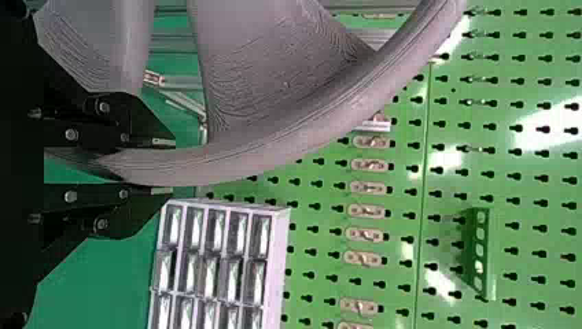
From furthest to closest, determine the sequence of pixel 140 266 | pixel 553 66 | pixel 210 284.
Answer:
pixel 553 66, pixel 210 284, pixel 140 266

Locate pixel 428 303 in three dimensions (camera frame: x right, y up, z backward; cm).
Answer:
(27.4, -27.4, -59.0)

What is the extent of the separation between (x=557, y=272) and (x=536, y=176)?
0.183m

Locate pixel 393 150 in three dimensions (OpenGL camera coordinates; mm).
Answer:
(212, 36, -623)

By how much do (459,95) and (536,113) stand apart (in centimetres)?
14.5

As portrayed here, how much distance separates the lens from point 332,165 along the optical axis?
0.645 m

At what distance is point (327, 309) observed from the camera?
2.055 ft

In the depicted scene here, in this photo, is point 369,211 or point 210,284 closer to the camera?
point 210,284

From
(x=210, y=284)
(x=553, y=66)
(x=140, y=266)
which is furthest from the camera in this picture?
(x=553, y=66)

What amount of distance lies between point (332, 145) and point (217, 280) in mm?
354

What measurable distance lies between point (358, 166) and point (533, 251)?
0.370 metres

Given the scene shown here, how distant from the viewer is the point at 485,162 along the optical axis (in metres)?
0.588

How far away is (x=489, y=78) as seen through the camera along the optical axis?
23.48 inches

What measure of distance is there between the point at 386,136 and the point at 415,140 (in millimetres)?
59

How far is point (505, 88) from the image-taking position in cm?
58.8

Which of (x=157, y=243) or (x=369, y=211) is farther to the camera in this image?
(x=369, y=211)

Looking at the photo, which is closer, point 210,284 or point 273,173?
point 210,284

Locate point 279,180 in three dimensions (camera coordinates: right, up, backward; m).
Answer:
(-0.029, -0.029, -0.664)

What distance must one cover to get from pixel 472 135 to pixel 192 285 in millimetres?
614

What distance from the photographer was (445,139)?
1.983ft

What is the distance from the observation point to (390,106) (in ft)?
2.060

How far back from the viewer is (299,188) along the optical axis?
653 mm

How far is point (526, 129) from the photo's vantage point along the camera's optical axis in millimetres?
577
